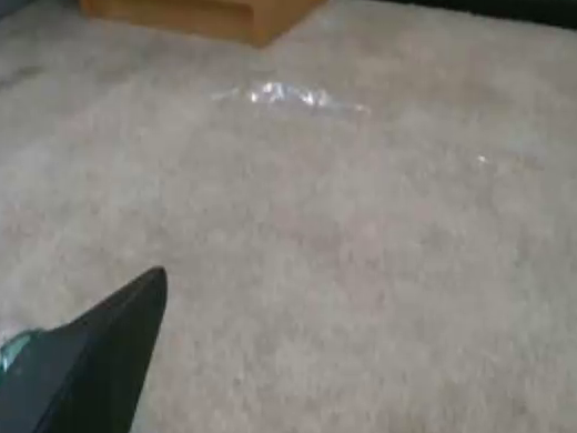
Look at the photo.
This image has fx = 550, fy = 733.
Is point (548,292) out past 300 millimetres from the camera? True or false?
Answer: True.
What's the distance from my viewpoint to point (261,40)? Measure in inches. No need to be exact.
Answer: The depth is 37 inches.
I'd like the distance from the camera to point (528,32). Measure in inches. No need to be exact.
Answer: 38 inches from the camera.
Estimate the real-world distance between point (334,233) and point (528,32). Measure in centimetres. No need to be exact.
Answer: Roughly 63 centimetres in a straight line.
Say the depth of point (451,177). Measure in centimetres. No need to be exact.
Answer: It's 62 centimetres away.
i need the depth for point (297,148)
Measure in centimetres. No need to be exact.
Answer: 68 centimetres or so.
